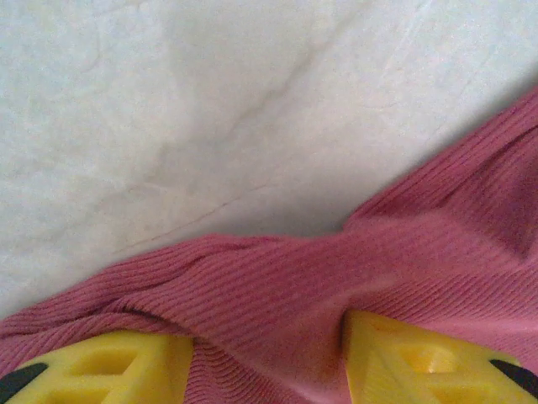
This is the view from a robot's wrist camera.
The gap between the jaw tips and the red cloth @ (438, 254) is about 0.049 meters.
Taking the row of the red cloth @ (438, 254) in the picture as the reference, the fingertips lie below it.
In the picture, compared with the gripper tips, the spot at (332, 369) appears lower.
